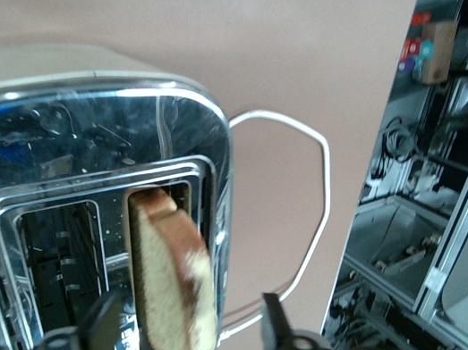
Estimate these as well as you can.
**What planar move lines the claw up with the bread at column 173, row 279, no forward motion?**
1.1 cm to the left, 0.9 cm up

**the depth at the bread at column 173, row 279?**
roughly 17.5 cm

